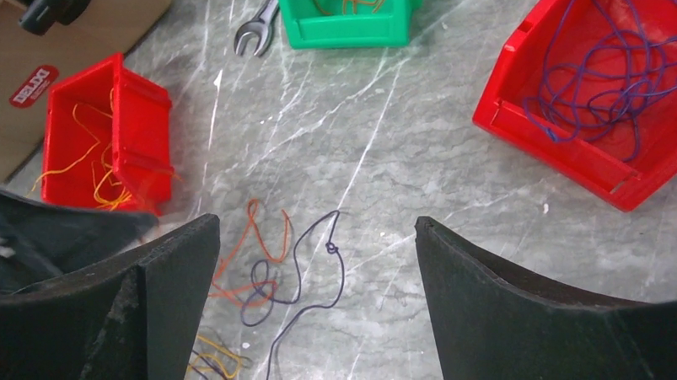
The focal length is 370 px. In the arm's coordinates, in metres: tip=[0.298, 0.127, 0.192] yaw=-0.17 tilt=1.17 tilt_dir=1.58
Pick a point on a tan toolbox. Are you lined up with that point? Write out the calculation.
Tan toolbox: pixel (48, 22)
Where the gripper would land if it went straight down: (409, 248)
Offset right in the image ≈ -0.309 m
Offset up in the image ≈ 0.217 m
Image right, in the arm's axes = (cos(yaw), sin(yaw)) = (cos(-0.17), sin(-0.17)) = (0.986, -0.169)
Image up, in the arm's axes = (-sin(yaw), cos(yaw)) = (0.169, 0.986)
Move = offset right × image right + offset up × image up = -0.309 × (0.986, -0.169) + 0.217 × (0.169, 0.986) = (-0.268, 0.266) m
New position = tip + move = (0.298, 0.127) + (-0.268, 0.266) = (0.030, 0.393) m
Distance to move = √((-0.268)² + 0.266²) = 0.378 m
Lined up (within 0.02 m)? 0.378 ≥ 0.02, so no
